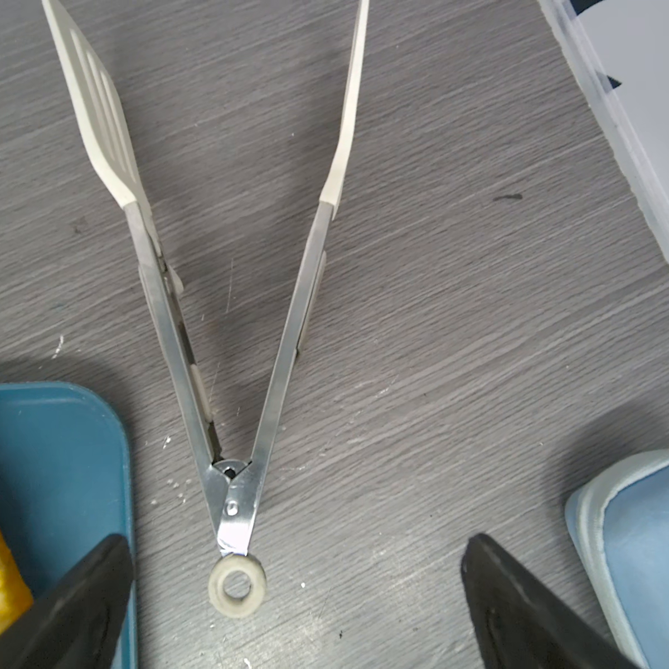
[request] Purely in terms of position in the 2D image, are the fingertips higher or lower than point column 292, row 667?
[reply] In the 2D image, the fingertips appear higher than point column 292, row 667.
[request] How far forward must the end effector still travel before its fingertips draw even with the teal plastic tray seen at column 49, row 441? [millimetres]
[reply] About 82 millimetres along the axis.
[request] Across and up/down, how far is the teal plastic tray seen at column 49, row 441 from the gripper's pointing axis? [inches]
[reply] The in-plane displacement from the gripper axis to the teal plastic tray seen at column 49, row 441 amounts to 4.7 inches to the left and 1.4 inches down.
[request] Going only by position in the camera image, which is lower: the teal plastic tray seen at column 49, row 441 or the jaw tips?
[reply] In the camera image, the jaw tips appear lower than the teal plastic tray seen at column 49, row 441.
